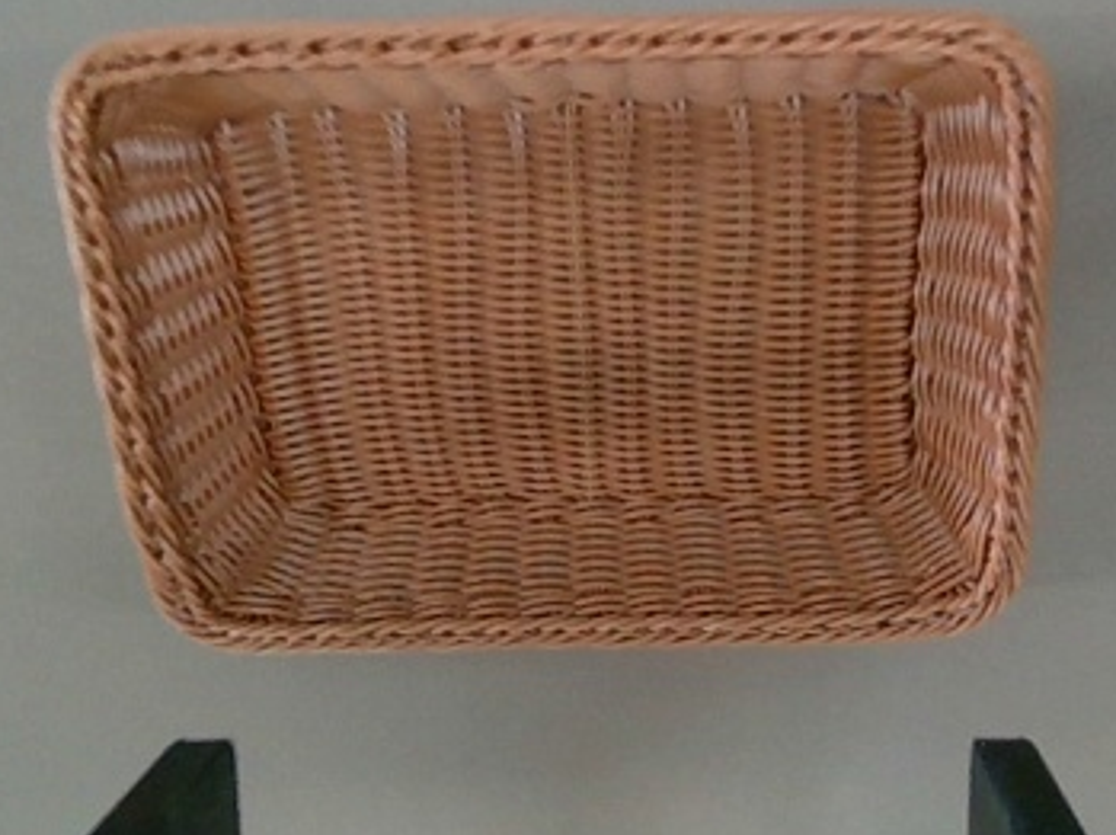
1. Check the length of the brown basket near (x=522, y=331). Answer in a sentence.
The real-world length of the brown basket near (x=522, y=331) comes to approximately 0.341 metres.
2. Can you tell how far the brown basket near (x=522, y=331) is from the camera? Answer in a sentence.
The range from the camera to the brown basket near (x=522, y=331) is 0.504 metres.
